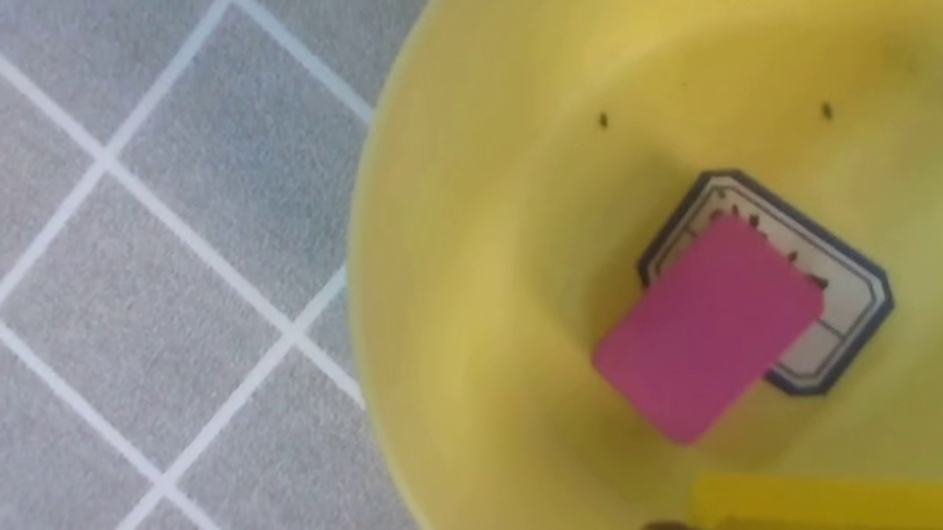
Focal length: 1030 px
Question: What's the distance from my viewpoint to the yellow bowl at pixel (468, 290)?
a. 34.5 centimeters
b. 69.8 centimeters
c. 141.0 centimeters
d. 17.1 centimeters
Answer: d

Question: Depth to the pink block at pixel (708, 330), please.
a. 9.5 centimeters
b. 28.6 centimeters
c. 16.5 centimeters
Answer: c

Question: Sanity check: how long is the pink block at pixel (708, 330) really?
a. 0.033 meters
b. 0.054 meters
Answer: a

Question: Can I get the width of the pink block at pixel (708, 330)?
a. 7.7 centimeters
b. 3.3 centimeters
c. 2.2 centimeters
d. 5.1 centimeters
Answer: c

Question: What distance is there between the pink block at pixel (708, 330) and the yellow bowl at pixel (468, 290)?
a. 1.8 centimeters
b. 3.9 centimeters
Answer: b

